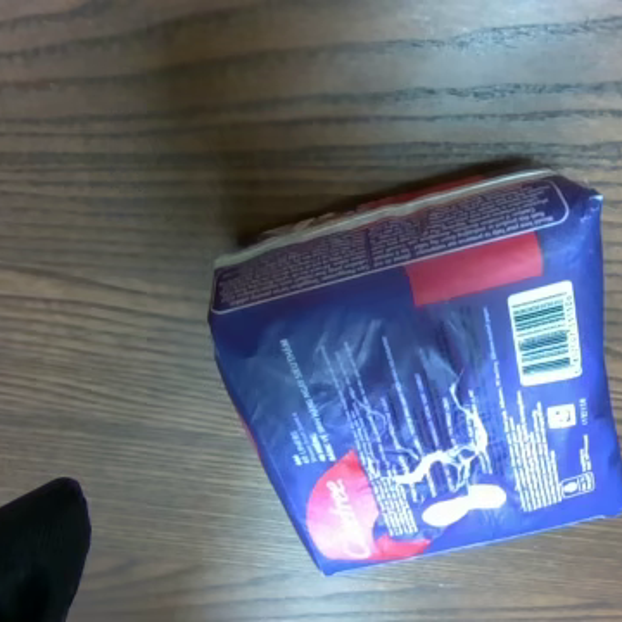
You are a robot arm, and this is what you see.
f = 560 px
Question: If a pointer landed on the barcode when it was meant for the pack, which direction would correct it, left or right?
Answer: Left

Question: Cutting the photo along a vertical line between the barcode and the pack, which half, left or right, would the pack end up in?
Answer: Left

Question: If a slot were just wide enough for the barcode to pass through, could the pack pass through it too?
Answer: No

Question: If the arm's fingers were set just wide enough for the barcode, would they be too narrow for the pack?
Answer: Yes

